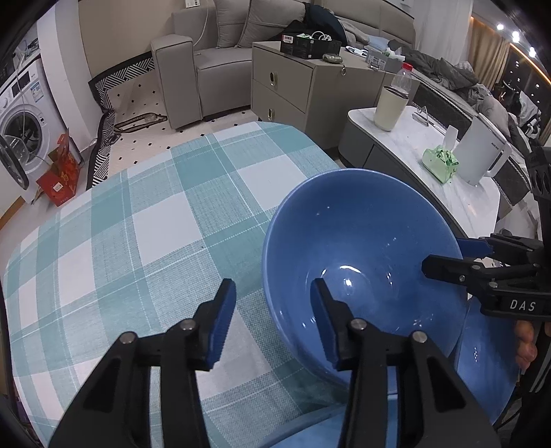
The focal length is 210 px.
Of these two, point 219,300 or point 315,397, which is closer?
point 219,300

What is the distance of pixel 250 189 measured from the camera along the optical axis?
0.257m

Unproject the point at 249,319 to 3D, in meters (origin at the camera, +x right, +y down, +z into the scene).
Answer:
(-0.023, 0.083, 0.181)

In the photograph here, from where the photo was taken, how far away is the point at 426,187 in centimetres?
42.8

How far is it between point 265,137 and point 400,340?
0.317m

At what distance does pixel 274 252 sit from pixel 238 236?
0.101 metres

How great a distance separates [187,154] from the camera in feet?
0.930

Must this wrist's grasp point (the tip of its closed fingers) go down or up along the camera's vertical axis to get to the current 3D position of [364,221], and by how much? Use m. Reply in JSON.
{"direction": "up", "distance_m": 0.042}

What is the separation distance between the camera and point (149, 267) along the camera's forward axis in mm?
196

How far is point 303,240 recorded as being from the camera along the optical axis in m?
0.166

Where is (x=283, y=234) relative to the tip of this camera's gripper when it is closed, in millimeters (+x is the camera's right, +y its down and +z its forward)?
(7, -31, 10)

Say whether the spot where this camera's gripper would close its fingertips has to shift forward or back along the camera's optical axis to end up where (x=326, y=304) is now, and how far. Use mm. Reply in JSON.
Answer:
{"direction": "back", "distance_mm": 37}

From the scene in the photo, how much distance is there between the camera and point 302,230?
0.529ft

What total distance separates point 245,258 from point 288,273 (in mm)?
75

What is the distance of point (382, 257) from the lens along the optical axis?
185 mm

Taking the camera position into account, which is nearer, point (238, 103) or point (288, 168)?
point (288, 168)

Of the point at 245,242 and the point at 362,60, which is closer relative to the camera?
the point at 245,242

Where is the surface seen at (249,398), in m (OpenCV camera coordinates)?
(-0.022, 0.149, 0.142)

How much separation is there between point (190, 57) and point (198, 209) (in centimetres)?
95.0

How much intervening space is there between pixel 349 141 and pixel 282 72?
34.7cm

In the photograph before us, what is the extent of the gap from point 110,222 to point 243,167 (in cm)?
20.0

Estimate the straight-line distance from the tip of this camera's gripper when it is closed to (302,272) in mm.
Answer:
42

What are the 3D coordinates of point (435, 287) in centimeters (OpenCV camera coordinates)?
(14.2, 5.2, 14.0)

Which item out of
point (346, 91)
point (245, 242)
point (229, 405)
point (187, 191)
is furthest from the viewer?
point (346, 91)

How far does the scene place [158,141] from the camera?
0.983 metres

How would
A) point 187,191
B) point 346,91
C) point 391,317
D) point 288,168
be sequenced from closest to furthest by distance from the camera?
point 391,317
point 187,191
point 288,168
point 346,91

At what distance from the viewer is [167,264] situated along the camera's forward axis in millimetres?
200
